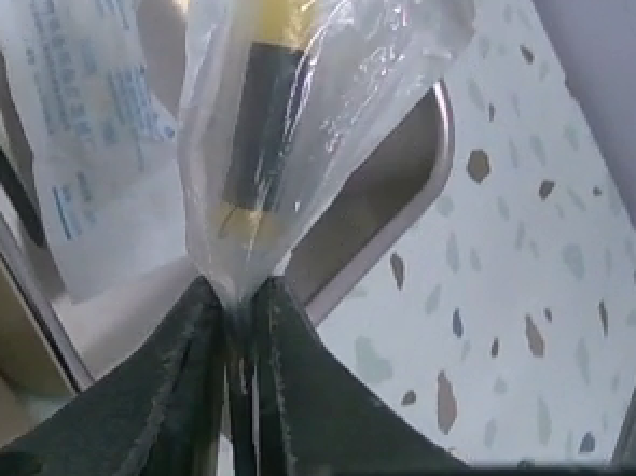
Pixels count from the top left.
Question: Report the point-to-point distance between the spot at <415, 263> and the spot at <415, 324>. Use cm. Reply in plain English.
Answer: Just about 2.2 cm.

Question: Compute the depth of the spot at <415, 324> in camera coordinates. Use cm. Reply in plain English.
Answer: Somewhere near 31.5 cm.

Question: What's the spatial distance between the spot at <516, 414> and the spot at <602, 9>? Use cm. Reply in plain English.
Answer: About 20.4 cm apart.

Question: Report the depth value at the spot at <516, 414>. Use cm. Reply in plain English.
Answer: Approximately 35.9 cm.

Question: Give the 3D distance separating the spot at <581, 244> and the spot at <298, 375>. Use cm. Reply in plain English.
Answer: 35.2 cm

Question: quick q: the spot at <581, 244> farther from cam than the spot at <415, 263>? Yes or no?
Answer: Yes

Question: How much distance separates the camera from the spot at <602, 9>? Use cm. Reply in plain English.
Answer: I'd say 41.5 cm.

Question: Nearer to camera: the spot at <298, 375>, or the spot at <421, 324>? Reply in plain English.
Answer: The spot at <298, 375> is in front.

